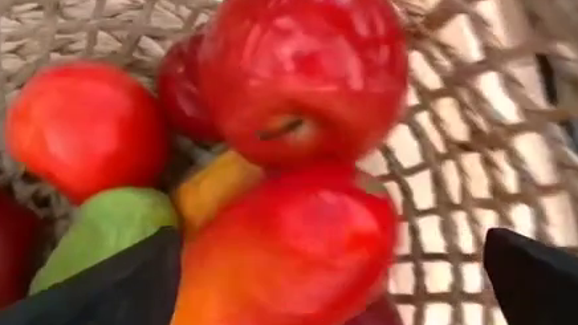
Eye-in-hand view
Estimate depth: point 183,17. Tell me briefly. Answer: From the lens, point 183,17 is about 9.1 in away.
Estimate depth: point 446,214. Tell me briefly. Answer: From the lens, point 446,214 is about 8.4 in away.
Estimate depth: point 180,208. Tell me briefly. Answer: From the lens, point 180,208 is about 7.6 in away.
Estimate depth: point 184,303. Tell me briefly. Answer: From the lens, point 184,303 is about 6.5 in away.
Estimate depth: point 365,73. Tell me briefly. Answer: From the lens, point 365,73 is about 5.6 in away.
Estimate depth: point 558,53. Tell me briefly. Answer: From the lens, point 558,53 is about 5.1 in away.
